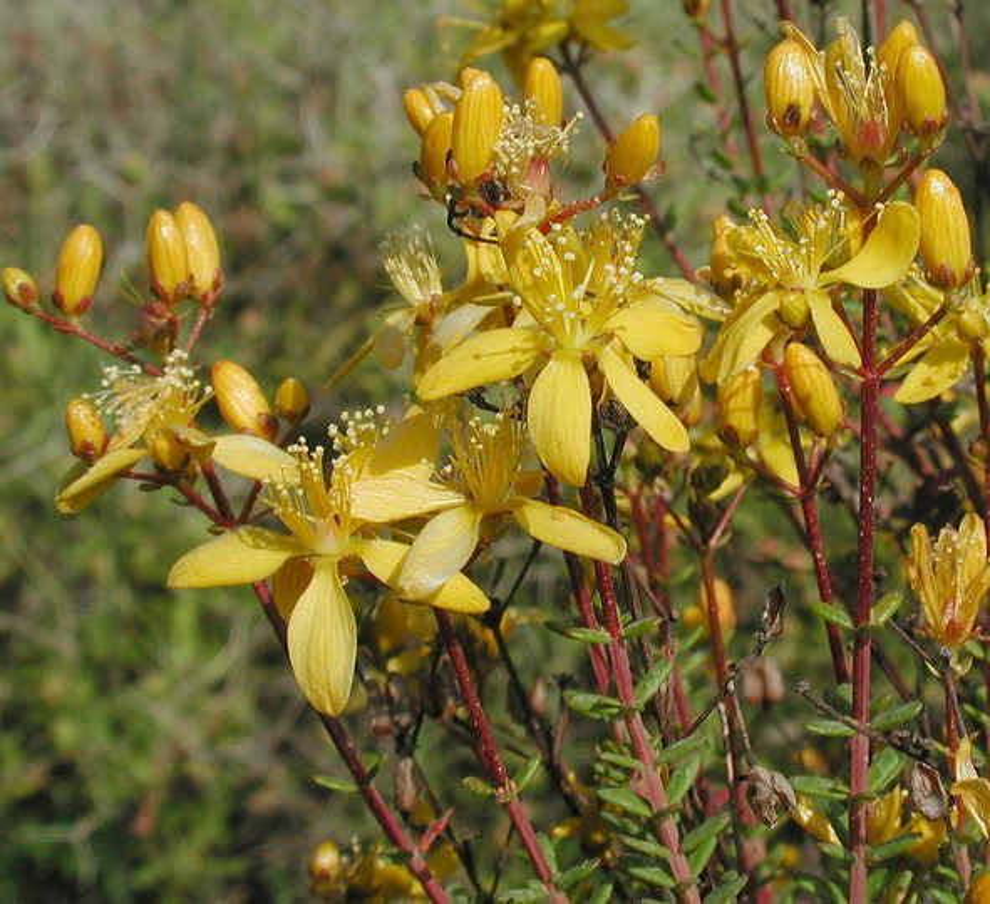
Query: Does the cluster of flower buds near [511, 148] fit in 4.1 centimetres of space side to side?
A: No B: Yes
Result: B
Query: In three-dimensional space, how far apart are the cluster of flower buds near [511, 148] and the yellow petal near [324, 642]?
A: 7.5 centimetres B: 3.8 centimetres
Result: B
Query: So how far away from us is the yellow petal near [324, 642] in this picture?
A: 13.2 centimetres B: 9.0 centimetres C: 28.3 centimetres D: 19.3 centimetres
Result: A
